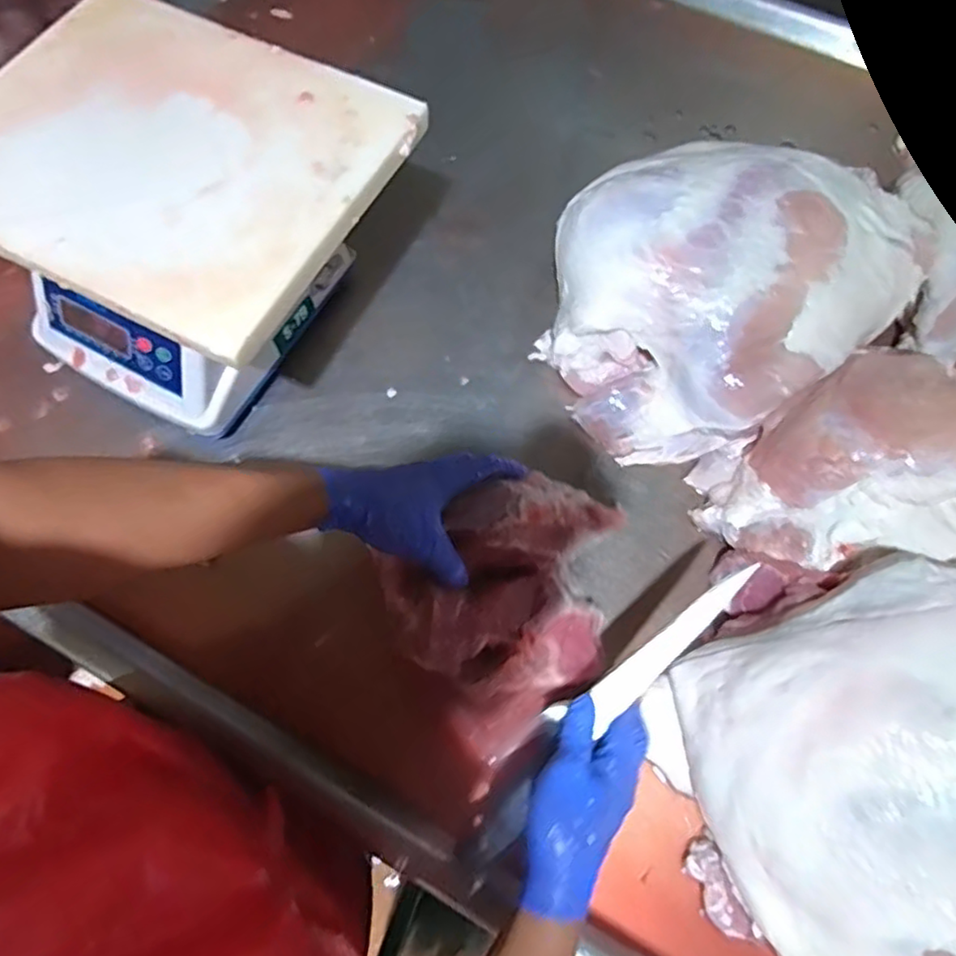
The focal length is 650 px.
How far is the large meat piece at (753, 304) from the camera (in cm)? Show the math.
Opposite edges: (556, 277), (926, 277)
Real size ≈ 37.7 cm
Size in pixels = 926 - 556 = 370 px
Depth = focal length × real size / size in pixels = 650 × 37.7 / 370 = 66.2 cm
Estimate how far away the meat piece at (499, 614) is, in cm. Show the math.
Opposite edges: (422, 669), (618, 510)
Real size ≈ 21.0 cm
Size in pixels = √((618 - 422)² + (669 - 510)²) = 252 px
Depth = focal length × real size / size in pixels = 650 × 21.0 / 252 = 54.2 cm
